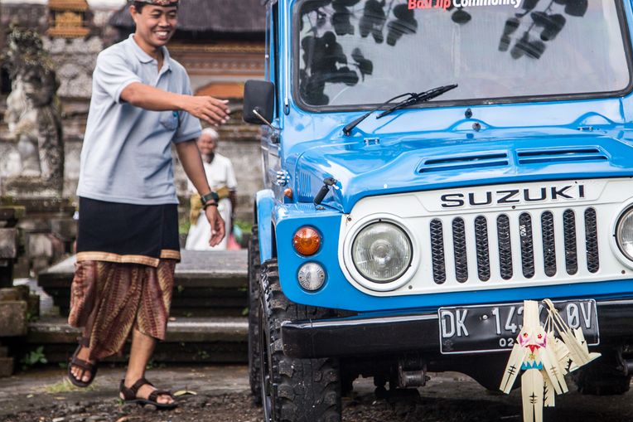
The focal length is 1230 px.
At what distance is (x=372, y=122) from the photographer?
5.56 m

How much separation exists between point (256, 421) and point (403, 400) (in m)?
0.81

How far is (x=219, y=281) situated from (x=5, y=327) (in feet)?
5.13

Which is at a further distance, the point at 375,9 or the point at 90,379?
the point at 90,379

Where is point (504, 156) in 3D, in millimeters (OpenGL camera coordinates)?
(731, 212, -4740)

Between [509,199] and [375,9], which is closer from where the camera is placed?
[509,199]

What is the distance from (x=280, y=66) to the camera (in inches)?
232

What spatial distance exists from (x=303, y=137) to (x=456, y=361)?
136 centimetres

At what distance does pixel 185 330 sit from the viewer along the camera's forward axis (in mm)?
8518

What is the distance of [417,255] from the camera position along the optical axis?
4.62 meters

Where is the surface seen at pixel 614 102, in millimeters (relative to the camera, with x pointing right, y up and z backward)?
(1372, 499, -5595)

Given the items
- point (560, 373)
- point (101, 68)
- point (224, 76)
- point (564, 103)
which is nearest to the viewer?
point (560, 373)

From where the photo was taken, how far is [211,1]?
1083 inches

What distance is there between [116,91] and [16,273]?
889cm

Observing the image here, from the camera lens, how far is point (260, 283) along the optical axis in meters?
5.78

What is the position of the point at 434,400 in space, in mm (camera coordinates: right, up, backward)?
(648, -1039, -6758)

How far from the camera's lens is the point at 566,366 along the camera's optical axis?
451 cm

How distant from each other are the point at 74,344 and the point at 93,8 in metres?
21.9

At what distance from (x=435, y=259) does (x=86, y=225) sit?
9.06 ft

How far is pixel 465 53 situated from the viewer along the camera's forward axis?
5690 millimetres

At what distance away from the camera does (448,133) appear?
5455 millimetres

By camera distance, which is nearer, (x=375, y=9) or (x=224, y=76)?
(x=375, y=9)

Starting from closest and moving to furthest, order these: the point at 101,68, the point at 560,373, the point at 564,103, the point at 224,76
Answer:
the point at 560,373 → the point at 564,103 → the point at 101,68 → the point at 224,76
